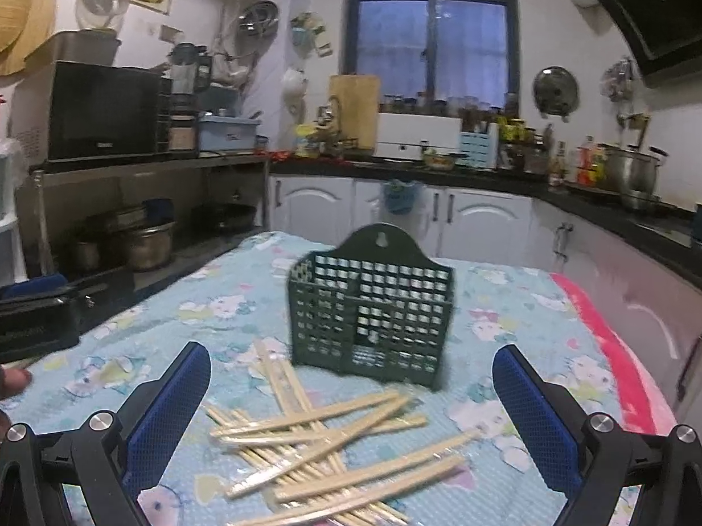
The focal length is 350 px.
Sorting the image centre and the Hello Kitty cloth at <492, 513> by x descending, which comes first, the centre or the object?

The object.

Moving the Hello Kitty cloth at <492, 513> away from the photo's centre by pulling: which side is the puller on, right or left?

Right.

